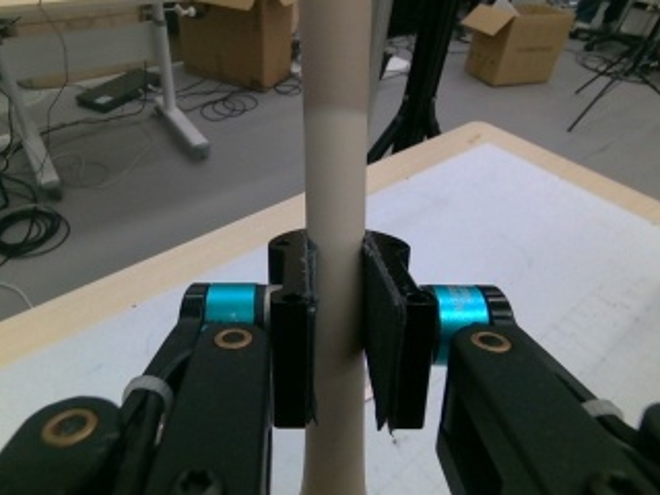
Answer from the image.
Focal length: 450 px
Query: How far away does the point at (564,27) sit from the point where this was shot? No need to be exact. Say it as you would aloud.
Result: Two hundred fifty-nine centimetres.
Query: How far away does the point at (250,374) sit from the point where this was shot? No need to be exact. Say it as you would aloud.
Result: Six centimetres.
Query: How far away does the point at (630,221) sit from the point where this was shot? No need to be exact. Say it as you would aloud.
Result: Sixty-one centimetres.
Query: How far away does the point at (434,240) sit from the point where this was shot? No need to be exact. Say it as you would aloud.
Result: Fifty-five centimetres.
